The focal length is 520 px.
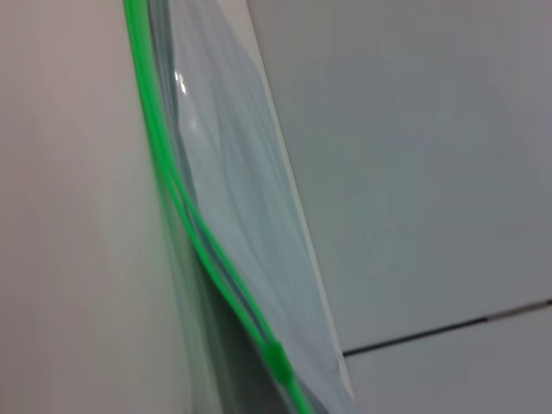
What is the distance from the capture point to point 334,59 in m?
0.482

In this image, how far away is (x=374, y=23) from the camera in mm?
473

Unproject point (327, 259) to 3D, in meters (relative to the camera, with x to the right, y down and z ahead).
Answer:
(0.042, 0.047, 0.479)

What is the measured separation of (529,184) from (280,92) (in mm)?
232

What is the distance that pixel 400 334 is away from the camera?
1.498 feet

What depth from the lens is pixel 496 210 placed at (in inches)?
17.20

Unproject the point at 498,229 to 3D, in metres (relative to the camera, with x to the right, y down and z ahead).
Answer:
(0.180, 0.018, 0.436)

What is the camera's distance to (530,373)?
0.428 m

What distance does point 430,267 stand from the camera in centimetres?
45.1

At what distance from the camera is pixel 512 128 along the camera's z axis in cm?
43.9

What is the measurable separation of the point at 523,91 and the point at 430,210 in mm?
123

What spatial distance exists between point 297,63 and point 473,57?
0.154m

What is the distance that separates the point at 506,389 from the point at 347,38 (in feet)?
1.088

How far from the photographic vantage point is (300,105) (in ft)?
1.609
